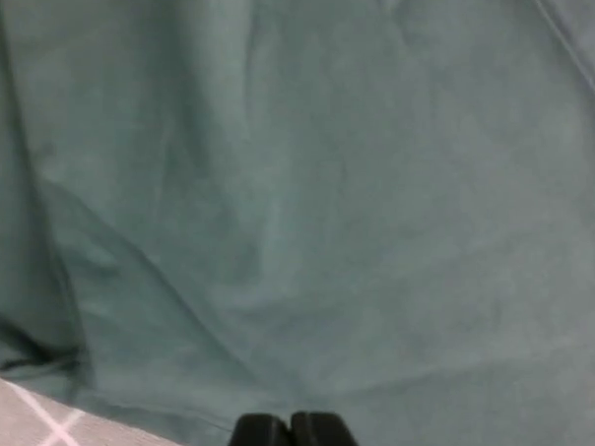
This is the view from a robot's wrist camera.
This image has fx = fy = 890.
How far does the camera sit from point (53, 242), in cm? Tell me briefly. 30 cm or so.
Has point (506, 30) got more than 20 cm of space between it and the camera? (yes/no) Yes
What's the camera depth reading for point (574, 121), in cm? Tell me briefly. It's 32 cm away.
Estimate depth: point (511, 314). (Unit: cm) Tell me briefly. It's 32 cm away.
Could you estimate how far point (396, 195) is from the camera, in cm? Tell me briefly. Estimated at 31 cm.
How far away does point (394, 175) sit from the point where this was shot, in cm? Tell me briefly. That's 31 cm.
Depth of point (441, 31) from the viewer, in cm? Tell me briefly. I'd estimate 30 cm.
